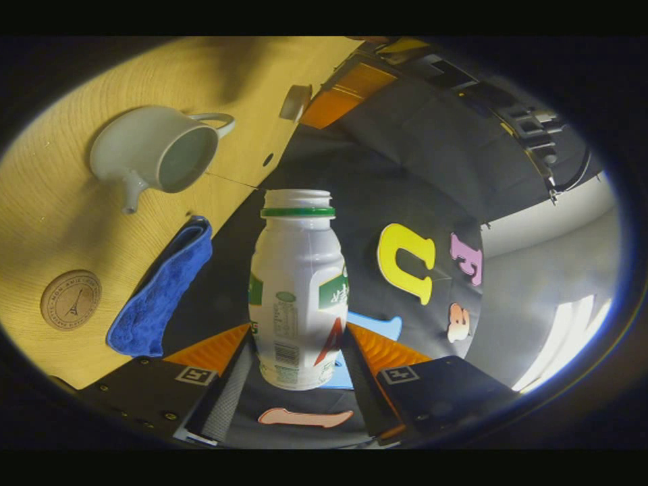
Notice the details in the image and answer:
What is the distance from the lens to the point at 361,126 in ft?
2.22

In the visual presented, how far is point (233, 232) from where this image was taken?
0.52m

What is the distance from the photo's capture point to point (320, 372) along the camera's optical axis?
0.375 ft

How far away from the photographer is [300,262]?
9.8 cm

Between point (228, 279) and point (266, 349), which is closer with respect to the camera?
point (266, 349)

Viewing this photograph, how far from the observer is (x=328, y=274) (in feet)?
0.34

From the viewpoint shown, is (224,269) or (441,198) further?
(441,198)

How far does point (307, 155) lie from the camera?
0.66 meters

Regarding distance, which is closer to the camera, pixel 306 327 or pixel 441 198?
pixel 306 327

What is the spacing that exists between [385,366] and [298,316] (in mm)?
57

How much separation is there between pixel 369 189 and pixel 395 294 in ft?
1.37

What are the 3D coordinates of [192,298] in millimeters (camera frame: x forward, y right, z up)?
(393, -308, -148)

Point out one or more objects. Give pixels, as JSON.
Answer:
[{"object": "open teapot", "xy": [155, 152]}, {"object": "tilted water bottle", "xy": [297, 283]}]

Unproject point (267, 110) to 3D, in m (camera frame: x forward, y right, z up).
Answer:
(0.303, -0.090, 0.304)

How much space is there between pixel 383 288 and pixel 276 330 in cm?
58.3

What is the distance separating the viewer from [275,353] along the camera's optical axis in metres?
0.11

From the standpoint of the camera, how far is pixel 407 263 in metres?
0.68

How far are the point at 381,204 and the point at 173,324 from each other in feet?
2.51
